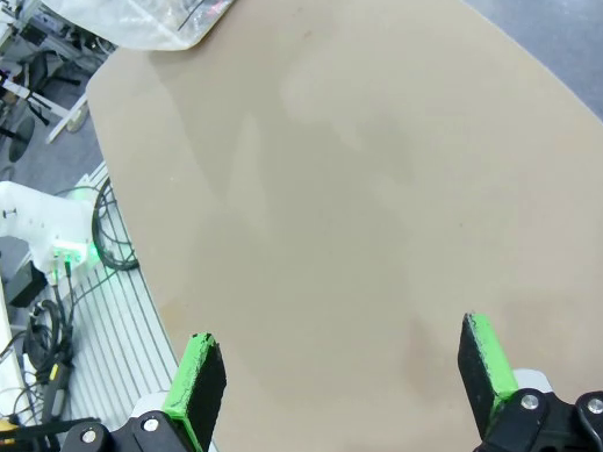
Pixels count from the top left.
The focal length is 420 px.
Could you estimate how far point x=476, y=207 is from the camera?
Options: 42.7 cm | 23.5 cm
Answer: 42.7 cm
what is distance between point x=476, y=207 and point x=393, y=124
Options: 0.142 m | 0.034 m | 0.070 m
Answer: 0.142 m
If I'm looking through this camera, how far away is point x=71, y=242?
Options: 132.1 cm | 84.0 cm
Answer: 84.0 cm
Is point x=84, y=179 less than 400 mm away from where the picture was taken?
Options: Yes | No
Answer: No
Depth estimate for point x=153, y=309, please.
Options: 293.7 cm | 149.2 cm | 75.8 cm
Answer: 75.8 cm
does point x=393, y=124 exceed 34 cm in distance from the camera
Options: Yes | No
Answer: Yes
